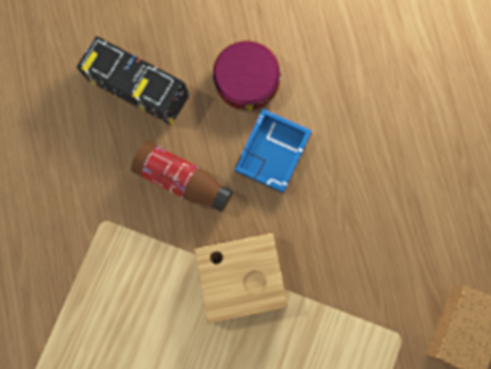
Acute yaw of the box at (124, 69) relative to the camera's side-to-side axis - 29°
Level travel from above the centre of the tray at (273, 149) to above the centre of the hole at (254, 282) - 17 centimetres
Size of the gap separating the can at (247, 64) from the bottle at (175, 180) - 9 centimetres
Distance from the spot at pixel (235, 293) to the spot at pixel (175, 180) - 15 centimetres
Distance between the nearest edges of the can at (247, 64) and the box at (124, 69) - 3 centimetres
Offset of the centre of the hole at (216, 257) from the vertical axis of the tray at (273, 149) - 15 centimetres
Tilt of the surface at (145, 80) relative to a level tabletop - 0°
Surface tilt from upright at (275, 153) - 90°
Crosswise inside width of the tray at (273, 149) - 6 centimetres
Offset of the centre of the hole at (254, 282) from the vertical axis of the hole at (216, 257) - 5 centimetres
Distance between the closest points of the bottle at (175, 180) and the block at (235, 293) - 4 centimetres
